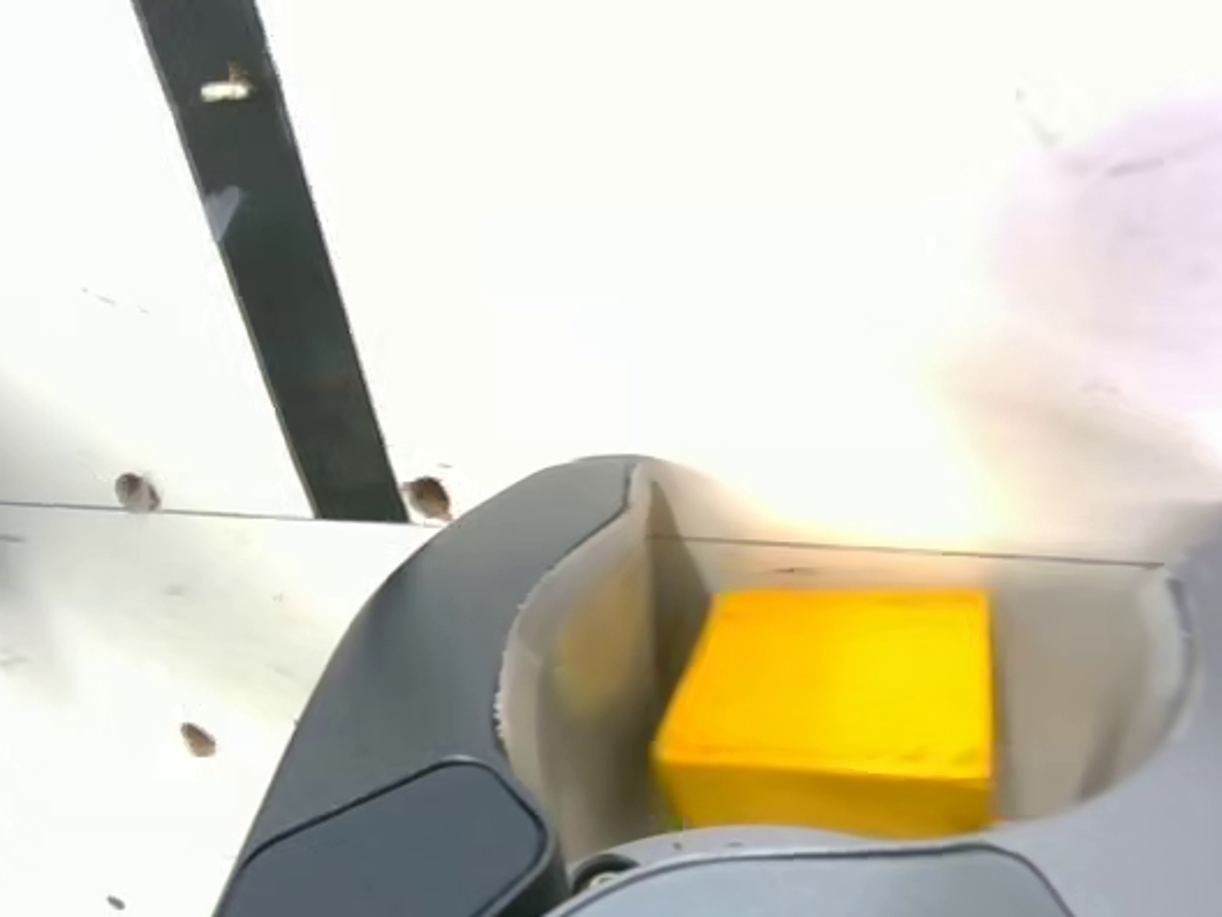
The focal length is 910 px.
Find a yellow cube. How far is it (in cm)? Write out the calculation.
Position in the image: (827, 707)
Edges: (667, 713), (991, 713)
Apparent size = 991 − 667 = 324 px
Physical size ≈ 4.0 cm
Distance = focal length × physical size / apparent size = 910 × 4.0 / 324 = 11.2 cm
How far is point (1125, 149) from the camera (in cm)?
9.8
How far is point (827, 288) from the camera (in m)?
0.12
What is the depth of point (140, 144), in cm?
13.3
